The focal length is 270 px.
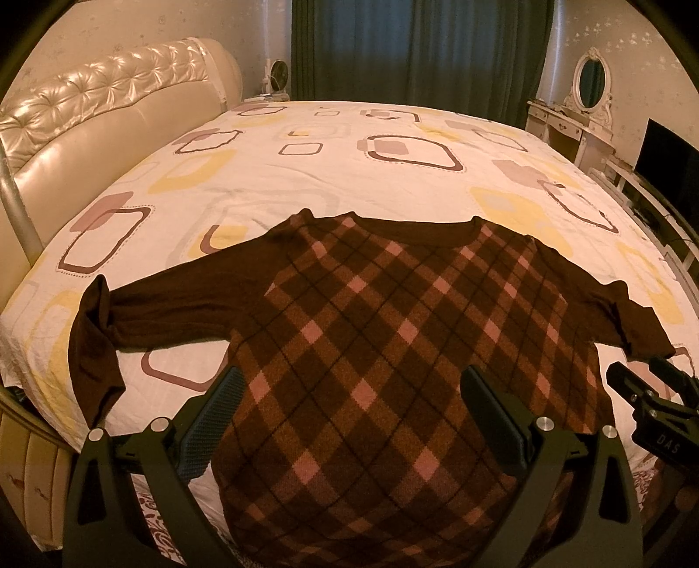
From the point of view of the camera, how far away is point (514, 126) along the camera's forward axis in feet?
7.051

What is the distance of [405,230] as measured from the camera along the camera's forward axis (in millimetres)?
342

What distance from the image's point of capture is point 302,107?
3.594 ft

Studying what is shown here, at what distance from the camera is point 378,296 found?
0.871 ft

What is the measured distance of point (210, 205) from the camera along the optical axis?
0.409 m

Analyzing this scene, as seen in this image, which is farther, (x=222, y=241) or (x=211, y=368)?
(x=222, y=241)

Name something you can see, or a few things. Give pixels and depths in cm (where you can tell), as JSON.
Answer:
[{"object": "brown sweater", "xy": [371, 327], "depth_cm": 24.0}, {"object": "padded cream headboard", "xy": [87, 131]}, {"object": "white sheet", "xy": [306, 174], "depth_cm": 48.0}]

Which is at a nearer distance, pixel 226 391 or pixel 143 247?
pixel 226 391

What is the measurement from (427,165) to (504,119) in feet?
8.983

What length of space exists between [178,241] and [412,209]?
36.5cm

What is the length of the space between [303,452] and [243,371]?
0.084 m

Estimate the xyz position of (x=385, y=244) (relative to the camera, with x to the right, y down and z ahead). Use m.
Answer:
(0.041, -0.060, 0.320)

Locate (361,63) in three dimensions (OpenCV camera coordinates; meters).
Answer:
(0.100, -2.338, 1.969)

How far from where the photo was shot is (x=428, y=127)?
824 millimetres

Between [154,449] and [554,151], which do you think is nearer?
[154,449]

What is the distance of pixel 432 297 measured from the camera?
26.5 cm

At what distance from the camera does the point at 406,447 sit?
0.547ft

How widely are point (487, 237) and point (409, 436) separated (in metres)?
0.290
